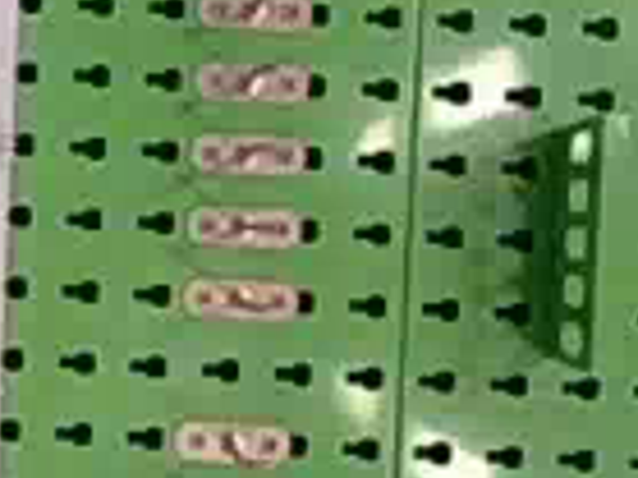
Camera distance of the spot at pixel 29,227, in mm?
664
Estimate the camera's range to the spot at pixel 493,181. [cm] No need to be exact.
72
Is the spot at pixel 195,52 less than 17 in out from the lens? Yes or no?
no
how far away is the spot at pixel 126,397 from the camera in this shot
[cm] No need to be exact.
67
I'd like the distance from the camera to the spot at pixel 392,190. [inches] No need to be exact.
28
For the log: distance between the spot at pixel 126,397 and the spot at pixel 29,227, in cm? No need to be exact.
14
